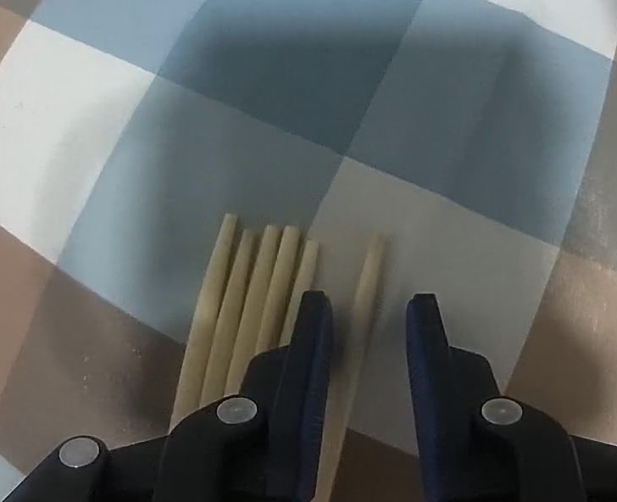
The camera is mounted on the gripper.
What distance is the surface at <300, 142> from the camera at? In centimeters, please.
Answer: 13.8cm.
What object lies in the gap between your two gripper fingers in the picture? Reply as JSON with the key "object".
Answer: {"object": "thin wooden stick"}
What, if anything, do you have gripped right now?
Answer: Nothing, the jaws are open
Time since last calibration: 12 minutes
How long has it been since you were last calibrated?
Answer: 12 minutes
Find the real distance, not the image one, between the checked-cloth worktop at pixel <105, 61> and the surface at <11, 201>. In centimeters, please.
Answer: 5.3cm.
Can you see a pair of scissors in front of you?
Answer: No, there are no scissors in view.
